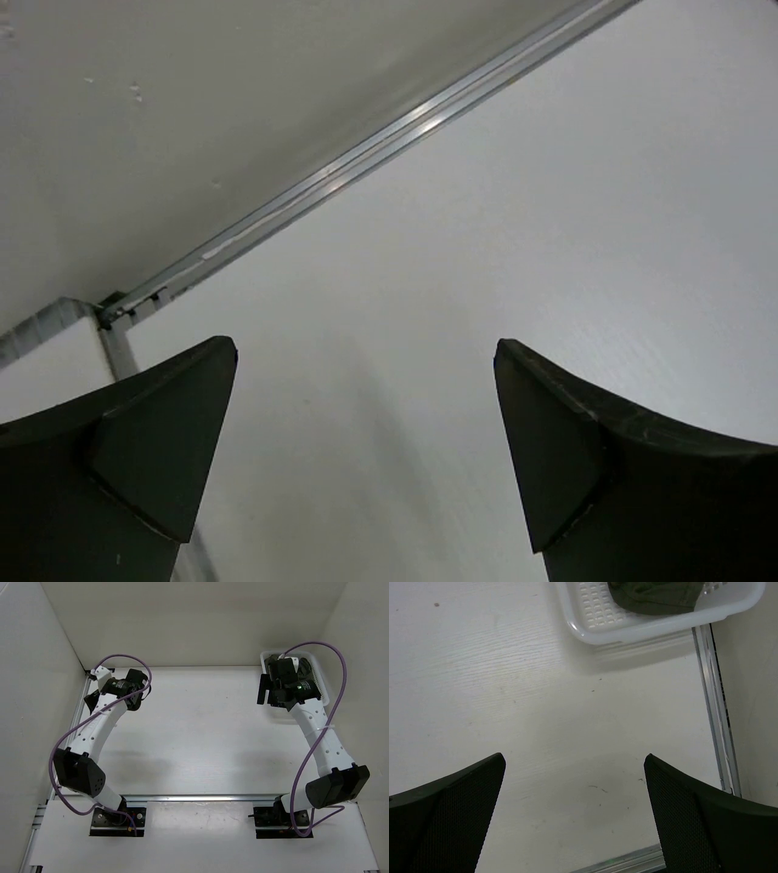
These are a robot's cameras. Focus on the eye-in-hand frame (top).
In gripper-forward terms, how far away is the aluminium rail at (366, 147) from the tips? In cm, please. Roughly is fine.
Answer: The aluminium rail at (366, 147): 32 centimetres.
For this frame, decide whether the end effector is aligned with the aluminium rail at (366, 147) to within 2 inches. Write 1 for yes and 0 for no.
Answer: 0
